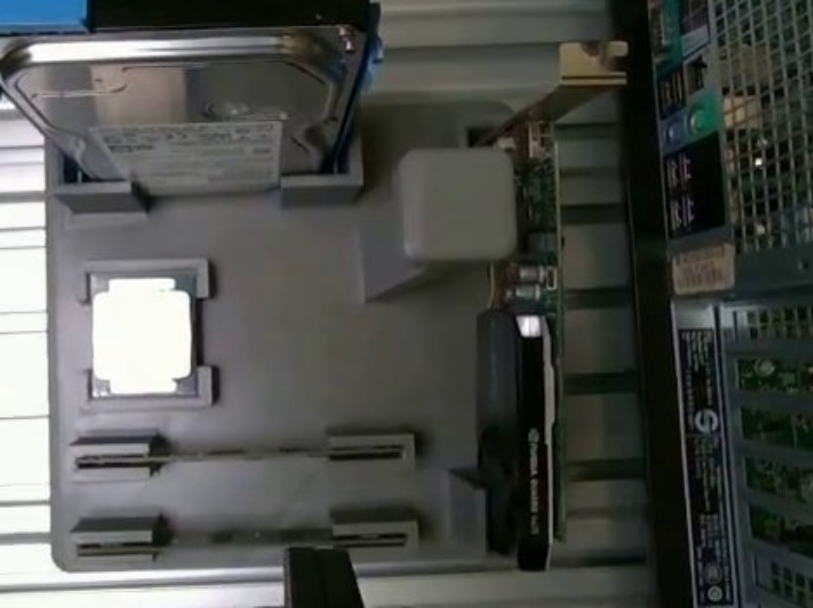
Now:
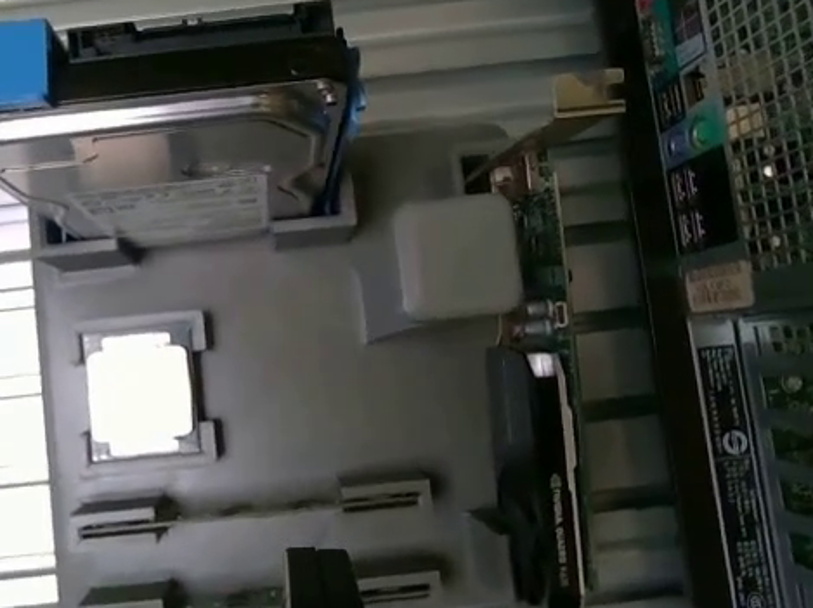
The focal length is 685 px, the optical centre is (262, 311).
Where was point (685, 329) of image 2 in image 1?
[668, 311]
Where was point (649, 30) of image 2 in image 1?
[657, 19]
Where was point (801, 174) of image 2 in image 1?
[788, 162]
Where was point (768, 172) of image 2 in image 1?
[758, 161]
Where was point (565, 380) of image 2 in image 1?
[551, 340]
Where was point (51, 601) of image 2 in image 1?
[43, 531]
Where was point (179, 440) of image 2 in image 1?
[177, 382]
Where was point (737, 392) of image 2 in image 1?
[712, 373]
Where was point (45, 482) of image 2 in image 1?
[45, 416]
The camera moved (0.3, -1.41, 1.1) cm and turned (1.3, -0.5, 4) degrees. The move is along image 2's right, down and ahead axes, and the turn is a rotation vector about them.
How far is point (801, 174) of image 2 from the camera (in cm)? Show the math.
Same point in image 1: (788, 162)
Lens distortion: too large to triangulate
Estimated depth ~ 21.9 cm
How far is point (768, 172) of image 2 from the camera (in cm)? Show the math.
Same point in image 1: (758, 161)
Lens distortion: too large to triangulate
Estimated depth ~ 23.3 cm
